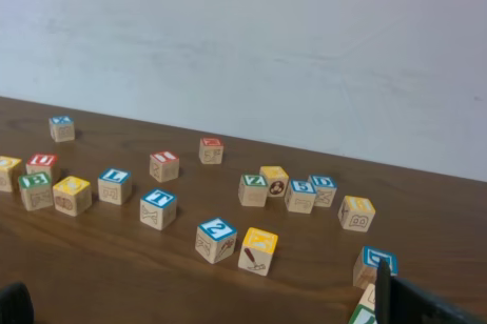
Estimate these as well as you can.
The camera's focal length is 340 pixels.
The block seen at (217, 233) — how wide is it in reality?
4.3 cm

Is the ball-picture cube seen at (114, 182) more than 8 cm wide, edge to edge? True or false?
false

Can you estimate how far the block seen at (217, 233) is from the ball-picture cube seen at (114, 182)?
13.9 cm

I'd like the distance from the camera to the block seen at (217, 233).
33.7 cm

